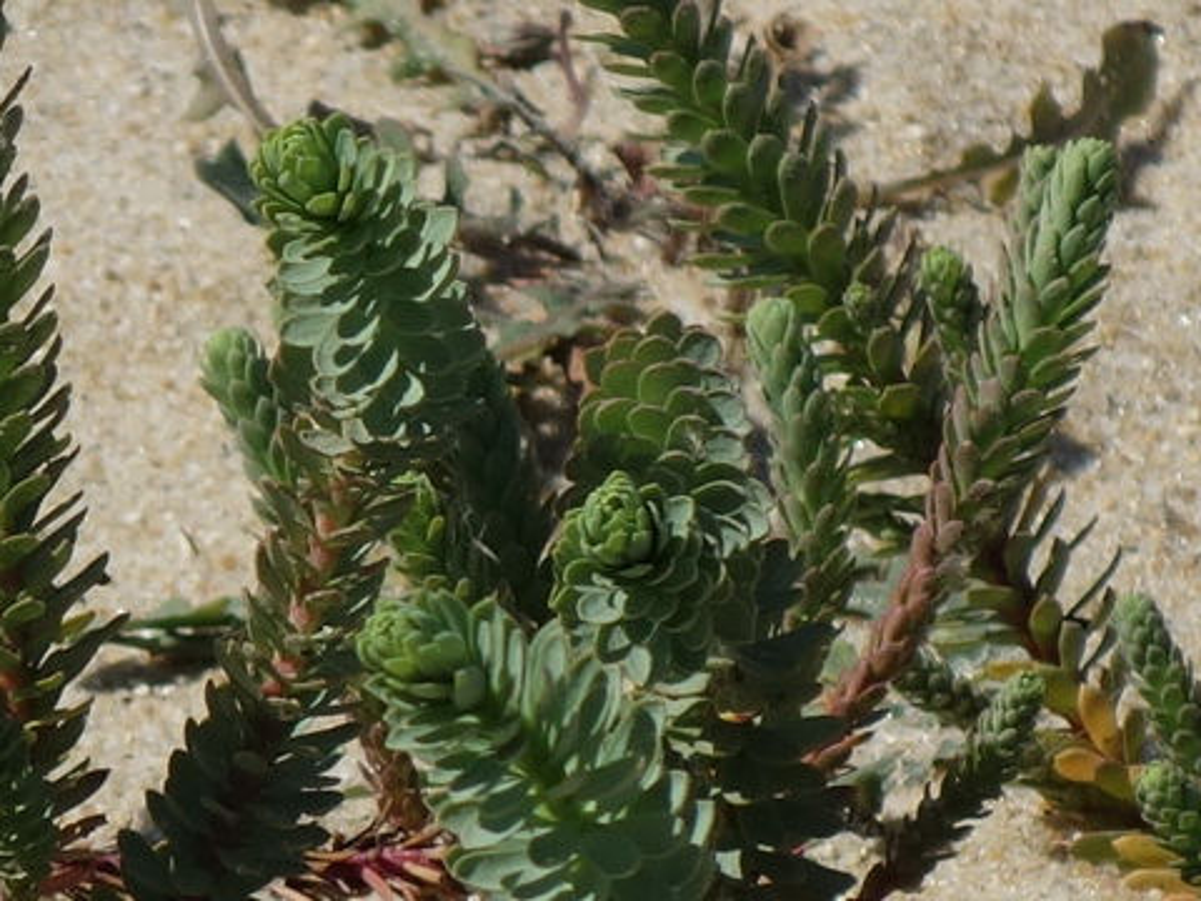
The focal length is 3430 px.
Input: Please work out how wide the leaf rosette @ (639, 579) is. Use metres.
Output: 0.028 meters.
